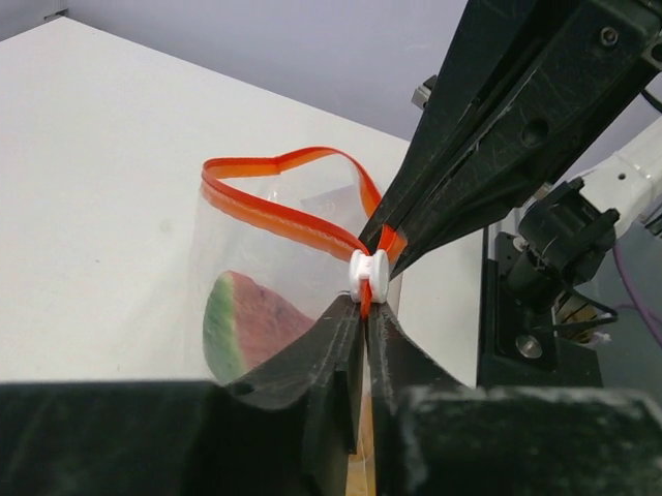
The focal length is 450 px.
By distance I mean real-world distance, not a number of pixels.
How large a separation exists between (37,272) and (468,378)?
406 millimetres

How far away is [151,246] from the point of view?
1.521 ft

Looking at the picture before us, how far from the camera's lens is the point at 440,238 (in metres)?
0.184

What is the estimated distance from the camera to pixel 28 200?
0.473m

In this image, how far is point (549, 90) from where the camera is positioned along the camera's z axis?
0.459 feet

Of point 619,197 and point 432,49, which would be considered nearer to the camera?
point 619,197

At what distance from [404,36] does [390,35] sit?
0.070ft

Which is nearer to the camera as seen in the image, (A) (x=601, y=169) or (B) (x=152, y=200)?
(A) (x=601, y=169)

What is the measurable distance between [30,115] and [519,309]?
0.614m

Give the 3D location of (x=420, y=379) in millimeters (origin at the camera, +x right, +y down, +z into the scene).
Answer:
(16, 23, 76)

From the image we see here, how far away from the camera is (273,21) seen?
68.8 centimetres

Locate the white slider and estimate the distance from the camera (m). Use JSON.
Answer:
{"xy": [368, 275], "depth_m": 0.135}

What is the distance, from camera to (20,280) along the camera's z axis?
1.347ft

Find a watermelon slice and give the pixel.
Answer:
[244,315]

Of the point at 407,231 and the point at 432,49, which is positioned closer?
the point at 407,231

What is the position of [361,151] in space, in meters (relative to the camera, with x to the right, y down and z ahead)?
(0.046, -0.141, 0.658)

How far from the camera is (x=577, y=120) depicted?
14.2 centimetres

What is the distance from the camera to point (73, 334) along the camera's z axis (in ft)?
1.268

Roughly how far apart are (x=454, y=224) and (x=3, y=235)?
430mm
